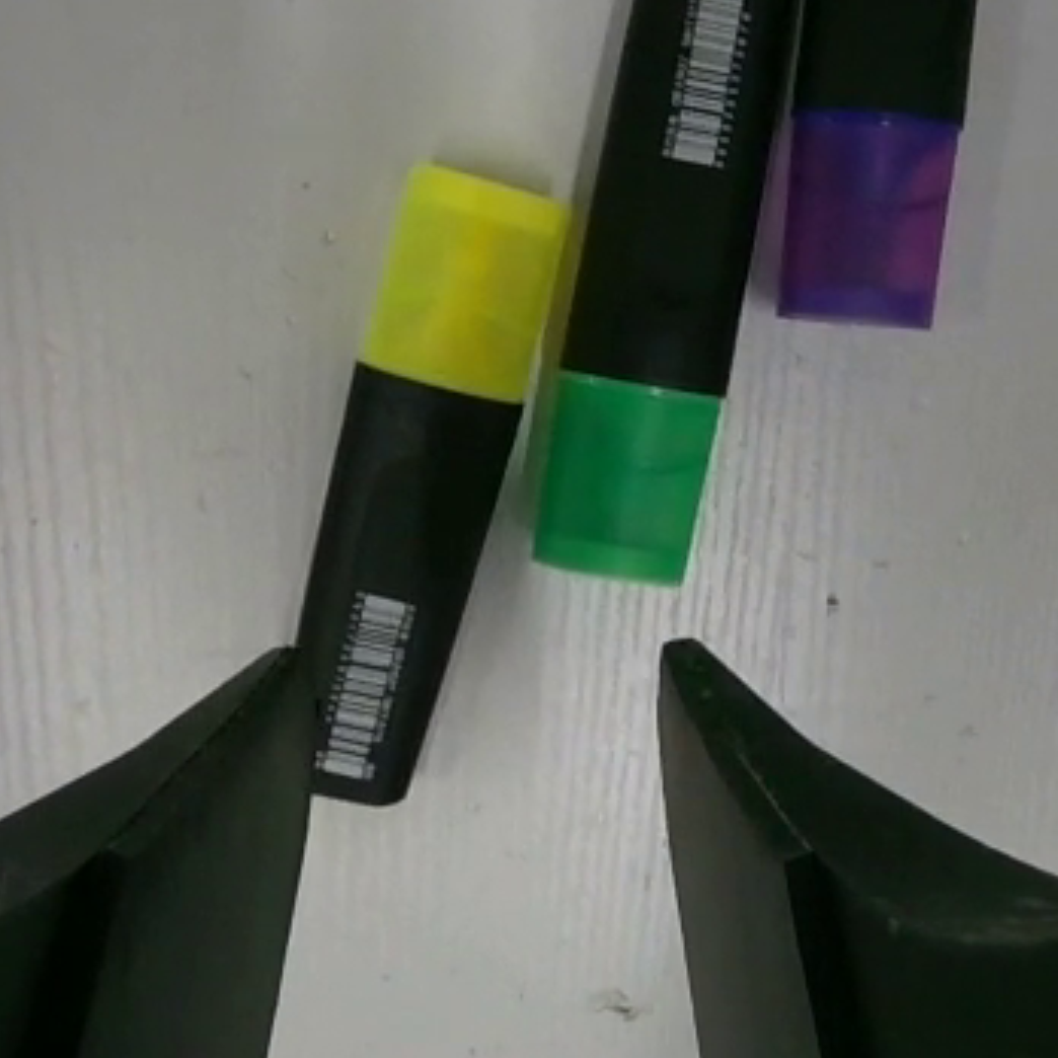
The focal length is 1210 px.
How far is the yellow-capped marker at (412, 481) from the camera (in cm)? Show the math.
Physical size ≈ 10.3 cm
Opposite edges: (328, 794), (494, 184)
Apparent size = √((494 - 328)² + (794 - 184)²) = 632 px
Depth = focal length × physical size / apparent size = 1210 × 10.3 / 632 = 19.7 cm
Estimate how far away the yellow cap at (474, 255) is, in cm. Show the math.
Physical size ≈ 3.1 cm
Opposite edges: (440, 384), (494, 184)
Apparent size = √((494 - 440)² + (384 - 184)²) = 207 px
Depth = focal length × physical size / apparent size = 1210 × 3.1 / 207 = 18.1 cm
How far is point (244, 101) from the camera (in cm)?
18.9
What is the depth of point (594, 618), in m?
0.212
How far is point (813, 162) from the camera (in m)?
0.187
